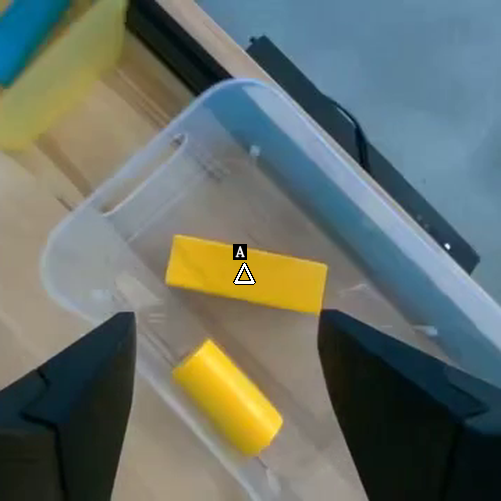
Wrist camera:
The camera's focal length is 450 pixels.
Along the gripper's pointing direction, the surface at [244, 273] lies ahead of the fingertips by 141 mm.
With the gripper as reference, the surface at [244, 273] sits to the right.
